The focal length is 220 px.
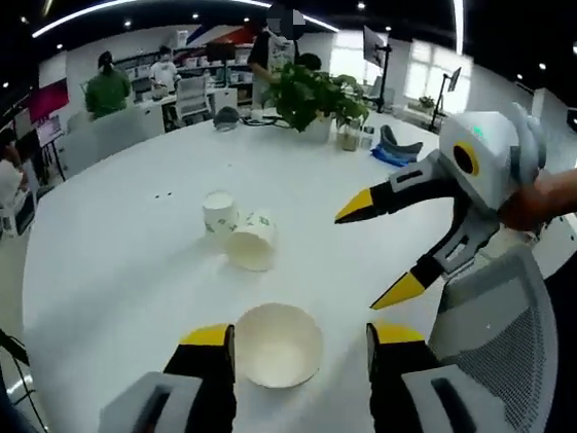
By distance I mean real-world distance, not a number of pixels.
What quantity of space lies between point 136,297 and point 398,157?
2.759ft

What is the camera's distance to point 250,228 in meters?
0.308

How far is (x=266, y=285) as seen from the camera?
31.4cm

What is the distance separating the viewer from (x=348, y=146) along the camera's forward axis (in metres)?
0.776

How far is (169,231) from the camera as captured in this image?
388mm

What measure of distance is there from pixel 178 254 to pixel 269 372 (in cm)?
28.5

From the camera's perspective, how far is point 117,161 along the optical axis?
26.45 inches

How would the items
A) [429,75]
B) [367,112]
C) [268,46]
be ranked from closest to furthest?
[367,112], [268,46], [429,75]

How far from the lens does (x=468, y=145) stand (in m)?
0.102

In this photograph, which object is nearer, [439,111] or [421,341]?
[421,341]

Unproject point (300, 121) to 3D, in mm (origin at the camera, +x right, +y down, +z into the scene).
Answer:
(42, -345, 744)

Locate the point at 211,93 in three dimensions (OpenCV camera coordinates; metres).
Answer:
(-1.126, -1.783, 2.651)

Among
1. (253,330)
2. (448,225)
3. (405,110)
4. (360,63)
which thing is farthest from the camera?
(360,63)

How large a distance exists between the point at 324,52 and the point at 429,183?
6.417 metres

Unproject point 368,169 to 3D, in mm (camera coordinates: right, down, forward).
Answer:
(257, -155, 660)

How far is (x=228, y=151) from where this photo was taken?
2.325ft

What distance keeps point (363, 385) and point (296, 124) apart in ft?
2.556

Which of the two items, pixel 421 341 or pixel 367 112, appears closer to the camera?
pixel 421 341

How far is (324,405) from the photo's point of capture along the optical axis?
17.8 cm

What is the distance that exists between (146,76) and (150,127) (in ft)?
8.278

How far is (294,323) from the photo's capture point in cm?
16.3

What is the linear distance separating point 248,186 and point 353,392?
47.5 cm
